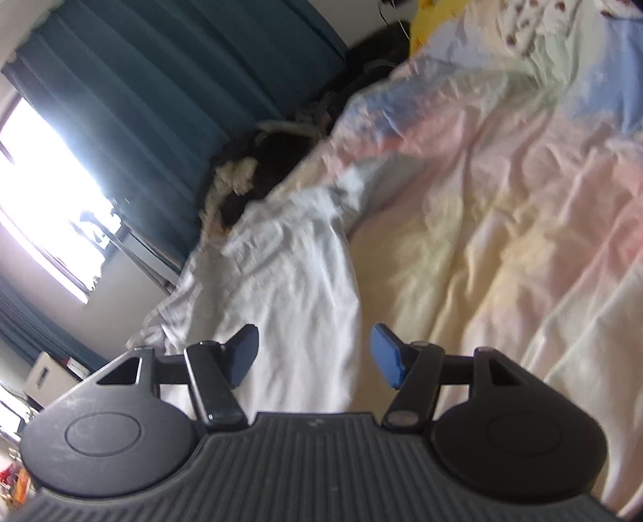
What's the distance between the surface at (557, 327) and the surface at (505, 235)?
Options: 217 millimetres | 109 millimetres
109 millimetres

Which is closer to the camera if you compare the surface at (487, 464) and the surface at (505, 235)?
Options: the surface at (487, 464) | the surface at (505, 235)
the surface at (487, 464)

Estimate how far from the lens the surface at (557, 327) is.
Options: 97 millimetres | 141 millimetres | 205 millimetres | 67 millimetres
141 millimetres

For this photo, is the surface at (117, 239) or the surface at (330, 56) closer to the camera?
Options: the surface at (330, 56) | the surface at (117, 239)
the surface at (117, 239)

depth from camera for the surface at (293, 149)
Options: 2546 millimetres | 10344 millimetres | 1263 millimetres | 5132 millimetres
1263 millimetres

dist the surface at (330, 56) to the surface at (255, 125)?
Options: 755 millimetres | 364 millimetres
755 millimetres

Distance of the surface at (487, 464) relative to the surface at (293, 149)?
Options: 680 millimetres | 1338 millimetres | 345 millimetres
1338 millimetres

